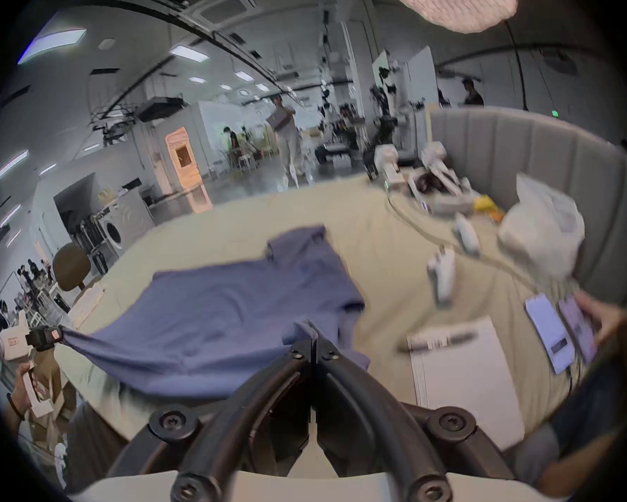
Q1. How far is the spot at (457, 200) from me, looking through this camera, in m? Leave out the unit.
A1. 0.475

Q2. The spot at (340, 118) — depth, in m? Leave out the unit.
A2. 3.243

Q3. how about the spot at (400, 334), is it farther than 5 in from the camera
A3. yep

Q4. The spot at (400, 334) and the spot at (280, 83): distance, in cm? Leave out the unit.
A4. 777.3

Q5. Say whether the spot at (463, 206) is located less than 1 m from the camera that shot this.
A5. yep

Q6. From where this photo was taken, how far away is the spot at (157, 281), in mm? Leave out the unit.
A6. 527

